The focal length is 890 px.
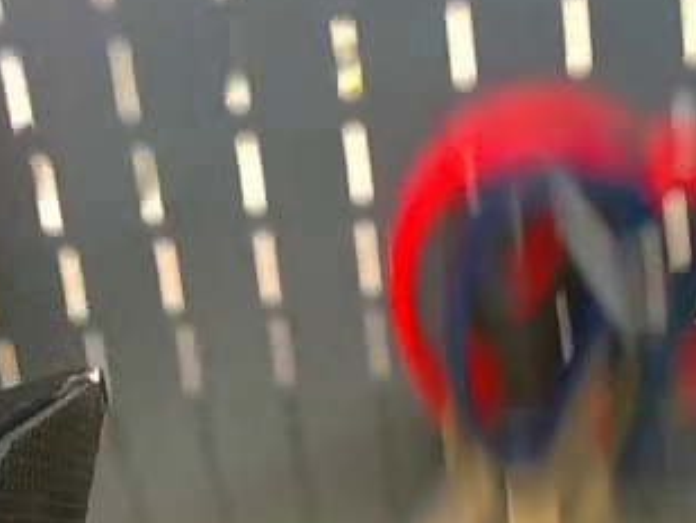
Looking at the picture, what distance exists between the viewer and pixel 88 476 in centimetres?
9.8

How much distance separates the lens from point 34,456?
8.0 cm

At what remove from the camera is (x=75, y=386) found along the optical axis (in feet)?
0.315

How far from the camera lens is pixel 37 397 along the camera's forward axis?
8.7cm

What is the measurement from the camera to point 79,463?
0.095m

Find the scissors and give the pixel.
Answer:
[564, 312]

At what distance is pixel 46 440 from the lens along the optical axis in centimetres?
8.3
